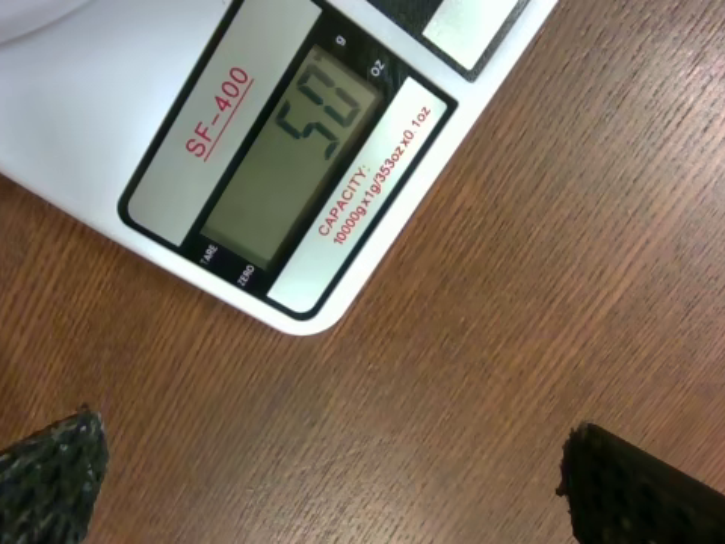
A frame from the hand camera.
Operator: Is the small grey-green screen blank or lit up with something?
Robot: Showing digits
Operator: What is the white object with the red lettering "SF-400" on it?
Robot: It is a digital kitchen scale.
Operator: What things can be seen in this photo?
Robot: A digital scale, a wooden surface, dark gripper fingers
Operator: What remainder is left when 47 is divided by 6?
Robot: The remainder is 5.
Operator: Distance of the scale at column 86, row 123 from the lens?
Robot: Approximately 108 mm.
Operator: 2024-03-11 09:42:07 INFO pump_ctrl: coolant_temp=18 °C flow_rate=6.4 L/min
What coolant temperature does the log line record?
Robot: The coolant temperature recorded is 18 °C.
